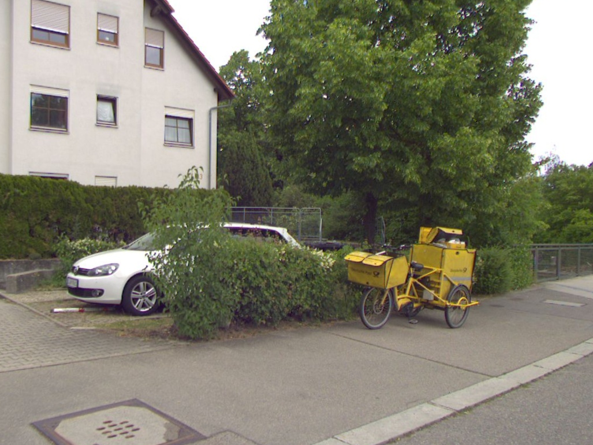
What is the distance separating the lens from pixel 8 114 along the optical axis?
17089mm

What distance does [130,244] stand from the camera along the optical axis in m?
10.1

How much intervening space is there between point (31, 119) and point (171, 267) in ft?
43.7

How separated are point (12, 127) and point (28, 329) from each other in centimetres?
1211

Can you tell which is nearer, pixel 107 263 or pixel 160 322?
pixel 160 322

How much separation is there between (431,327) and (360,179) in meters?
3.98

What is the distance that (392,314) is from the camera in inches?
346

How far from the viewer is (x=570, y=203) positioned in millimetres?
62443

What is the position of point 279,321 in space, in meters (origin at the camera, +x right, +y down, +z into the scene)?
(-0.24, 1.29, 7.84)

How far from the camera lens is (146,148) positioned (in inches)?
803

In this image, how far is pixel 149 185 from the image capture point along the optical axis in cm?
2048

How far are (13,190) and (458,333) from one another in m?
11.8

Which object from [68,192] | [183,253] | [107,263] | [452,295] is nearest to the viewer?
[183,253]

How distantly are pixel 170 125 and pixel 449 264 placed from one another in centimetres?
1467

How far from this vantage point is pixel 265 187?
27.3 metres

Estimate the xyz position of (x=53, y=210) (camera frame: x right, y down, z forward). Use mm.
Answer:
(-6831, -333, 15328)

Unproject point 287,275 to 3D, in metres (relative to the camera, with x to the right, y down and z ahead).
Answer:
(-0.14, 0.69, 7.82)

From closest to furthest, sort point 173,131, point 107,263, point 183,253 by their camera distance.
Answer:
point 183,253 → point 107,263 → point 173,131

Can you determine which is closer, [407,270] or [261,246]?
[261,246]

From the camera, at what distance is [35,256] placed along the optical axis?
14936 millimetres

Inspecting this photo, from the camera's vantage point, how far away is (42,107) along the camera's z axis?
57.8 ft

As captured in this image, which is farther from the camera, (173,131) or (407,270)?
(173,131)

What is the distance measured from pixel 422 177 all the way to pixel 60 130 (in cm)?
1246
